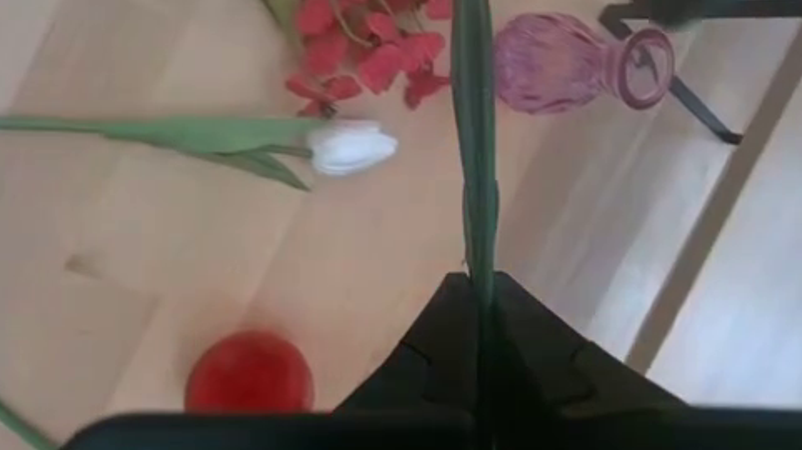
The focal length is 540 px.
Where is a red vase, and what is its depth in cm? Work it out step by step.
Location: (250, 374)
Edge pixels: (190, 372), (310, 372)
Size in the image = 310 − 190 = 120 px
Actual size ≈ 6.4 cm
Depth = focal length × actual size / size in the image = 540 × 6.4 / 120 = 28.8 cm
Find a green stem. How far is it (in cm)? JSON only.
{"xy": [32, 439], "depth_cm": 26.9}
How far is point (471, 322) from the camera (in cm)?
8.2
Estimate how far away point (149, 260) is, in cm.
27.3
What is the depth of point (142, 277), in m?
0.274
